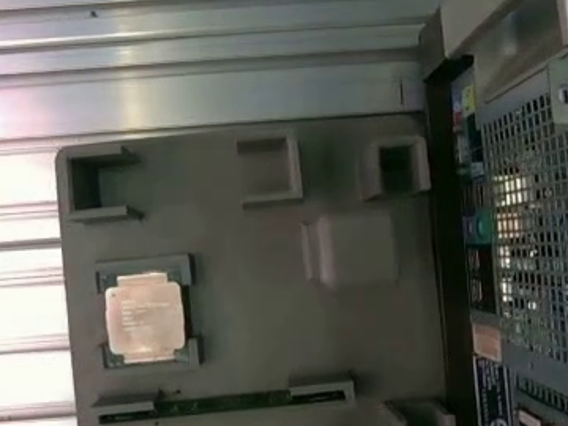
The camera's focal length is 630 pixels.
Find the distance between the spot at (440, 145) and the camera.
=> 366 mm
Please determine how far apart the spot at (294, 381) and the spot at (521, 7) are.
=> 226 mm
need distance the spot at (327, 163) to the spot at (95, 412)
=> 192 mm
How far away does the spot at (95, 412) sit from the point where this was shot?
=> 333 mm
